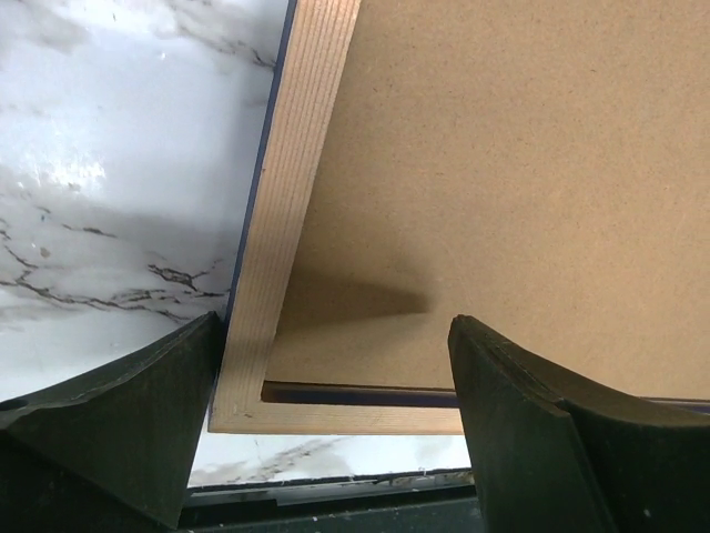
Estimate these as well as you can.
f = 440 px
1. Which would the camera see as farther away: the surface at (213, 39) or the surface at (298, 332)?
The surface at (298, 332).
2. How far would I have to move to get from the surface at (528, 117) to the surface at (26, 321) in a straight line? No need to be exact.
18 cm.
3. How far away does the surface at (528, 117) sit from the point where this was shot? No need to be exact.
15 cm.
